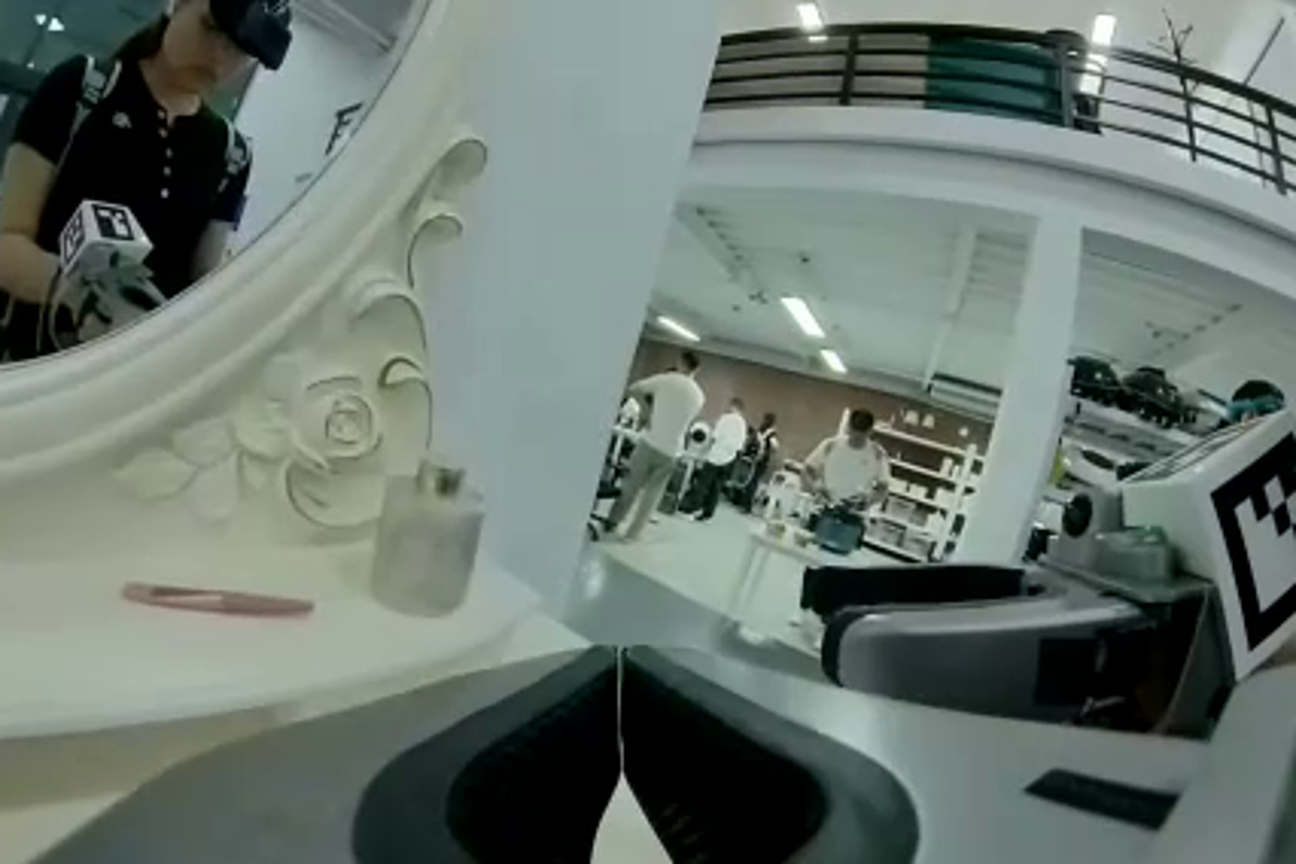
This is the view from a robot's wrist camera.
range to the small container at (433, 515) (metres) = 0.267
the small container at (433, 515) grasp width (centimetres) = 6.3
